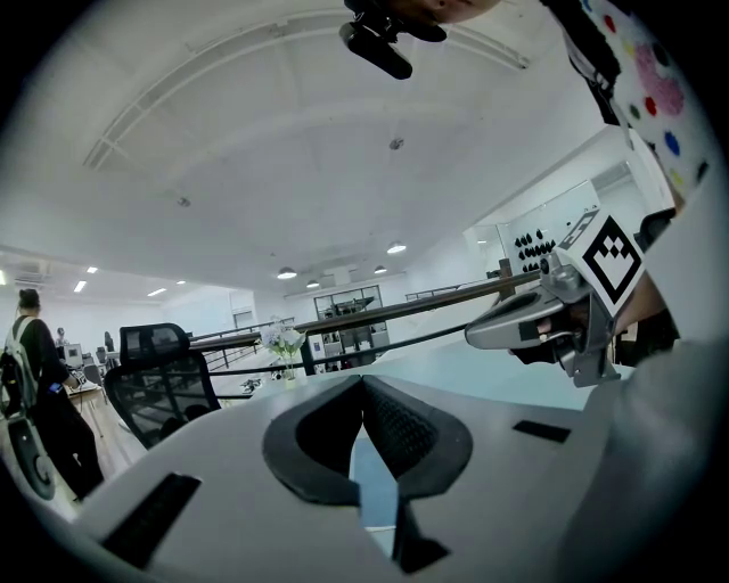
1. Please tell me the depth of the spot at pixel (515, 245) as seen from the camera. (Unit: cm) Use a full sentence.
The range from the camera to the spot at pixel (515, 245) is 347.4 cm.
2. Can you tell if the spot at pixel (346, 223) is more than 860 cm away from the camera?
No
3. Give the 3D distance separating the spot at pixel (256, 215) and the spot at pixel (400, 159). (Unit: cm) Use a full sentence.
The spot at pixel (256, 215) and the spot at pixel (400, 159) are 299.4 cm apart.
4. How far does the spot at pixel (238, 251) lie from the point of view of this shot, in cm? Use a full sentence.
The distance from the camera to the spot at pixel (238, 251) is 354.8 cm.
